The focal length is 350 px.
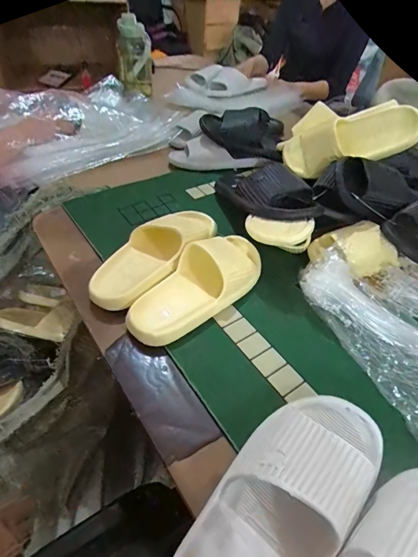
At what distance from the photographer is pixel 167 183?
0.78 meters

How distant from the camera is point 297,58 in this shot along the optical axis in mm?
1551

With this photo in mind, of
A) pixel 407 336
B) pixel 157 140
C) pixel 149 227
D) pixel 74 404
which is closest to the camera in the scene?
pixel 407 336

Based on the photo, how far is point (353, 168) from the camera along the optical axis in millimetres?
596

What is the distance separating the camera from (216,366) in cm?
44.4

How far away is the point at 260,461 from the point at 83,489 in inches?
20.84

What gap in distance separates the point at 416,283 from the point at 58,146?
0.79 metres

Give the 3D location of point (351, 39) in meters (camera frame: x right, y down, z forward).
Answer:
(0.606, -1.023, 1.480)

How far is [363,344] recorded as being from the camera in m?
0.47

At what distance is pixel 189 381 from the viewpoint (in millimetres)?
433

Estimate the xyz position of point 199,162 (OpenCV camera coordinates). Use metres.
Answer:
(-0.023, -0.285, 0.850)

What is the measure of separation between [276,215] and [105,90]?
2.827 ft

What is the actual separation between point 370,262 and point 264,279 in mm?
179

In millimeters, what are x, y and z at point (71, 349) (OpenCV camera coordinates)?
(-255, 131, 642)

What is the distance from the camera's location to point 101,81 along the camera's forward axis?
110.4 centimetres

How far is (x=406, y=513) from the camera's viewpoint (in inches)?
11.52

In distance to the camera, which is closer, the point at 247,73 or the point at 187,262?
the point at 187,262

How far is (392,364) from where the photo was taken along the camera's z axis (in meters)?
0.45

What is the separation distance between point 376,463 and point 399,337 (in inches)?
7.30

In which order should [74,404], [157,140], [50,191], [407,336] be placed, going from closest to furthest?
[407,336]
[74,404]
[50,191]
[157,140]

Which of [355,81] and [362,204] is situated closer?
[362,204]

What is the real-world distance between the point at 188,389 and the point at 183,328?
8.1cm

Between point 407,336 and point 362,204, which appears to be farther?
point 362,204
